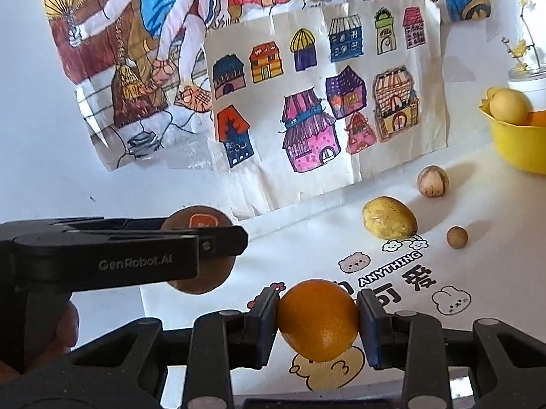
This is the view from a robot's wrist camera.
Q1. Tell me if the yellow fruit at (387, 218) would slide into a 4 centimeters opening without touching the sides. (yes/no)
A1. No

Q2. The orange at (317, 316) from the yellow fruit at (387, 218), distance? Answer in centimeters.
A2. 34.2 centimeters

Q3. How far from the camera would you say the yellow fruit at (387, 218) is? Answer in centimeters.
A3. 45.6 centimeters

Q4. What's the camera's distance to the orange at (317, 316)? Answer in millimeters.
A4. 125 millimeters

